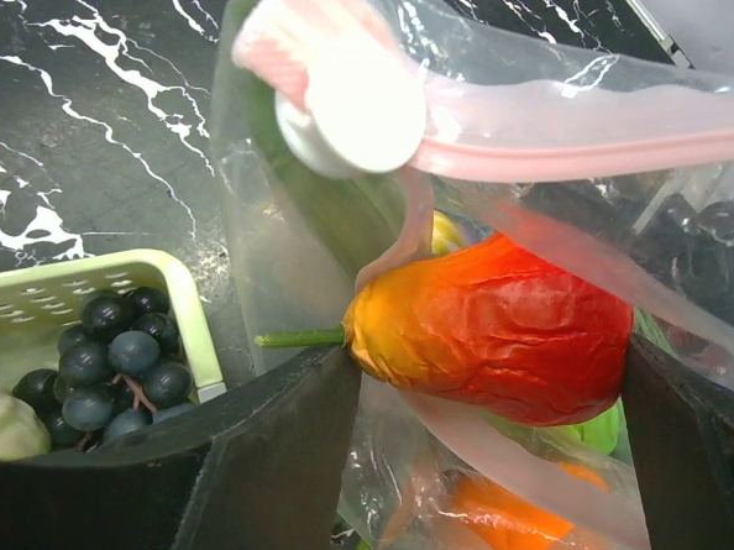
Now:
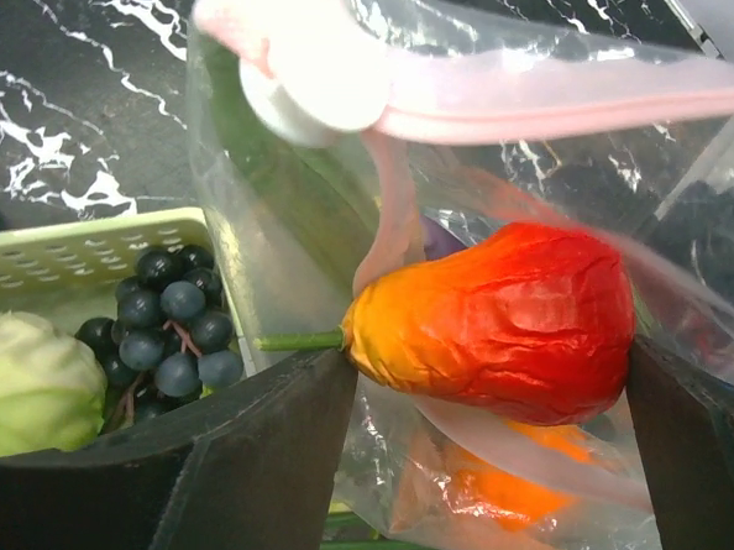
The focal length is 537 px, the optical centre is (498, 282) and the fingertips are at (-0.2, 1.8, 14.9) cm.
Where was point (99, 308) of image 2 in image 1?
[40, 359]
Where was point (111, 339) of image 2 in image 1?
[54, 395]
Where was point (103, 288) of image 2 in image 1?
[44, 336]
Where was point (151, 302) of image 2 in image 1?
[97, 355]
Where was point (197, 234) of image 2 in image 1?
[149, 276]
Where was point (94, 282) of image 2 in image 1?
[35, 329]
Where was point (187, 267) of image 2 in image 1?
[138, 313]
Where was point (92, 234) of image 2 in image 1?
[30, 282]
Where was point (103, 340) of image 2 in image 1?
[44, 396]
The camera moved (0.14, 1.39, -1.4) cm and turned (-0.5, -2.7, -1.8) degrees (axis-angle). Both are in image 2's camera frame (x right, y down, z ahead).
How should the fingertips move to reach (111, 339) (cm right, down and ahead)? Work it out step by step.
Same point in image 1: (54, 395)
Lens distortion: small
Corrected for the turn = (54, 395) rotated by (0.5, 2.7, 1.8) degrees = (93, 373)
Shift in y = 373 − 339 = 34 px
Pixels from centre = 373 − 282 = 91 px
Depth = (focal length × move down − pixels from centre × move ahead) / shift = (537 × 1.39 − 91 × (-1.4)) / 34 = (746.43 − (-127.4)) / 34 = 873.83 / 34 = 25.7 cm
Right of the camera ≈ -18.8 cm
Down from the camera ≈ 2.8 cm
From the fingertips = (right, down, depth) − fingertips = (-18.8, 2.8, 25.7) − (-0.2, 1.8, 14.9) = (-18.6, 1.0, 10.8) cm
Would the fingertips close on that exact spot? no
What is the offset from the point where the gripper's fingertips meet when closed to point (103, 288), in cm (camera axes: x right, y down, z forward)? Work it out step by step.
Same point in image 1: (44, 336)
Lens distortion: small
Corrected for the turn = (44, 336) rotated by (0.5, 2.7, 1.8) degrees = (85, 316)
Shift in y = 316 − 288 = 28 px
Pixels from centre = 316 − 282 = 34 px
Depth = (focal length × move down − pixels from centre × move ahead) / shift = (537 × 1.39 − 34 × (-1.4)) / 28 = (746.43 − (-47.6)) / 28 = 794.03 / 28 = 28.4 cm
Right of the camera ≈ -21.3 cm
Down from the camera ≈ 0.3 cm
From the fingertips = (right, down, depth) − fingertips = (-21.3, 0.3, 28.4) − (-0.2, 1.8, 14.9) = (-21.1, -1.5, 13.5) cm
Would the fingertips close on that exact spot? no
